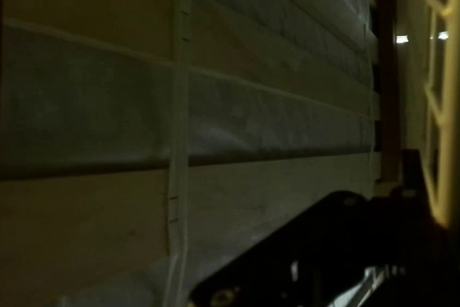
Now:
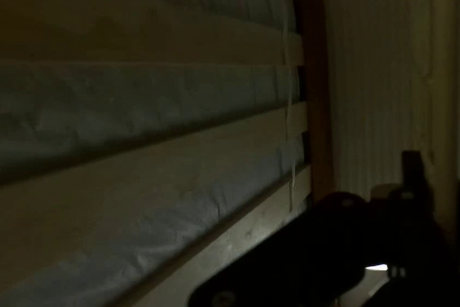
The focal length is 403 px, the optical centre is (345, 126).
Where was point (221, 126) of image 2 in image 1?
[331, 156]
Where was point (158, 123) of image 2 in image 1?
[298, 144]
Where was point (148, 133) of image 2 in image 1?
[293, 150]
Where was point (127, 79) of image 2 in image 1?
[286, 106]
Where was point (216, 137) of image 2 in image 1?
[328, 165]
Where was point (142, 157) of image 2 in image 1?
[290, 167]
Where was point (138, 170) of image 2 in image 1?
[288, 176]
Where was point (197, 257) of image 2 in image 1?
hidden
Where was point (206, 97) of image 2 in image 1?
[323, 131]
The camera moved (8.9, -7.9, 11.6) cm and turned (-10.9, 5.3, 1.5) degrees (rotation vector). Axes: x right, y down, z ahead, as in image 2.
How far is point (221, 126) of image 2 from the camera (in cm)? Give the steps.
Same point in image 1: (331, 156)
Lens distortion: small
Without the rotation = (331, 156) rotated by (10.9, -5.3, -1.5) degrees = (293, 80)
Parallax in x = 293 − 221 = 72 px
Pixels from centre = 293 − 345 = -52 px
Depth = (focal length × move right − pixels from centre × move ahead) ÷ parallax = (403 × 8.9 − (-52) × 11.6) ÷ 72 = (3586.7 − (-603.2)) ÷ 72 = 4189.9 ÷ 72 = 58.2 cm
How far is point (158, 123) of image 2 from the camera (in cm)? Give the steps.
Same point in image 1: (298, 144)
Lens distortion: small
Without the rotation = (298, 144) rotated by (10.9, -5.3, -1.5) degrees = (258, 68)
Parallax in x = 258 − 158 = 100 px
Pixels from centre = 258 − 345 = -87 px
Depth = (focal length × move right − pixels from centre × move ahead) ÷ parallax = (403 × 8.9 − (-87) × 11.6) ÷ 100 = (3586.7 − (-1009.2)) ÷ 100 = 4595.9 ÷ 100 = 46.0 cm
